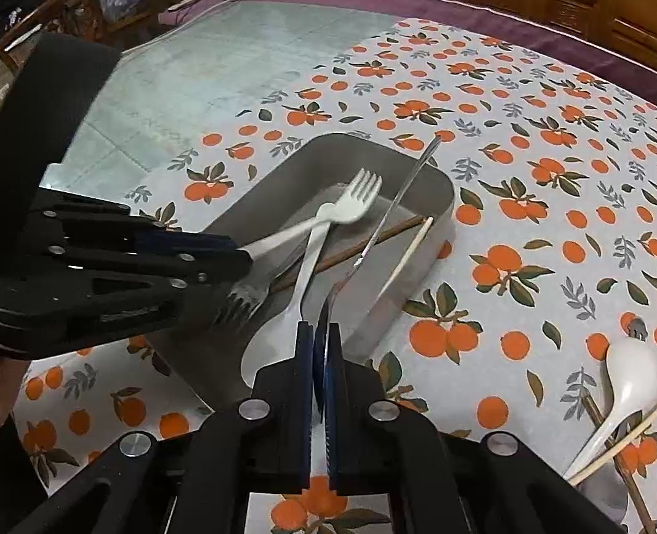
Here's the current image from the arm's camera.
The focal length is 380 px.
Question: ok so the point at (x=604, y=145) and the white soup spoon at pixel (x=624, y=381), which one is further away from the camera in this shot
Answer: The point at (x=604, y=145).

Question: What's the camera depth reading for the tabletop at pixel (x=596, y=209)?
Answer: 28.3 cm.

Question: How far into the scene is the metal spoon at pixel (x=381, y=221), counting from the camera?
Answer: 28.9 cm.

Question: What's the camera depth reading for the point at (x=176, y=401)?
Answer: 22.8 cm.

Question: Along the viewing direction, how far away is the point at (x=27, y=308)?
Answer: 8.8 cm.

Question: checking depth order, the point at (x=513, y=356) or the point at (x=345, y=498) nearer the camera?
Answer: The point at (x=345, y=498).

